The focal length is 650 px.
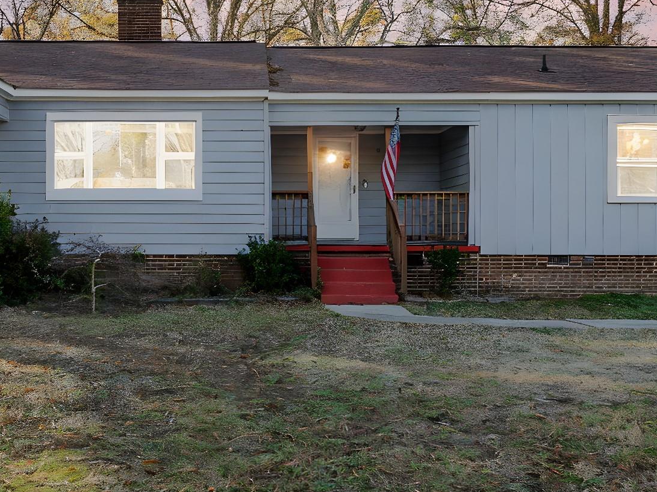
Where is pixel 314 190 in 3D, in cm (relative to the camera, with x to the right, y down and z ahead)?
(-29, -98, 1150)

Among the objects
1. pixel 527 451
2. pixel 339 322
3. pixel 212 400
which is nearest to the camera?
pixel 527 451

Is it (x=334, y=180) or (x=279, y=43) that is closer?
(x=334, y=180)

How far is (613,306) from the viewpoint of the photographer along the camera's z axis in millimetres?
10071

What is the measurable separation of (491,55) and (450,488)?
11.2 meters

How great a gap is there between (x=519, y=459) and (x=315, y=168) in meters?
8.85

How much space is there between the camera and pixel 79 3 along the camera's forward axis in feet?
66.5

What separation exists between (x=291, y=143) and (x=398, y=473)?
9.11 meters

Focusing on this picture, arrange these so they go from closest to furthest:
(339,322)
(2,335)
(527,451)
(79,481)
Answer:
(79,481) < (527,451) < (2,335) < (339,322)

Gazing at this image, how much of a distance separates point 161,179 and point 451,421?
6.95 metres

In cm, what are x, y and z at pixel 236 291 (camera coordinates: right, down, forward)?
(-138, 66, 957)

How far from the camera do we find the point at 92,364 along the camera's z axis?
530 centimetres

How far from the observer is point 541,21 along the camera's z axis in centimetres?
2144

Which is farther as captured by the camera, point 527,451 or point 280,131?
point 280,131

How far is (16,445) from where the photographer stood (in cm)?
356

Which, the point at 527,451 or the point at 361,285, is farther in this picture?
the point at 361,285

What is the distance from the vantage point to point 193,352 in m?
6.03

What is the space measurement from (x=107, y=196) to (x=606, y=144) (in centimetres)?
808

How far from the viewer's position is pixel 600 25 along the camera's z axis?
70.2 feet

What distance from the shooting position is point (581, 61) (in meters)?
12.7

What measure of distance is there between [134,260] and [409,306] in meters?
4.09

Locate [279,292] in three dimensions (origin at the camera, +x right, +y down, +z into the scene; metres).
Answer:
(-0.76, 0.68, 9.69)

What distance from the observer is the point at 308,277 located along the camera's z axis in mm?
10335
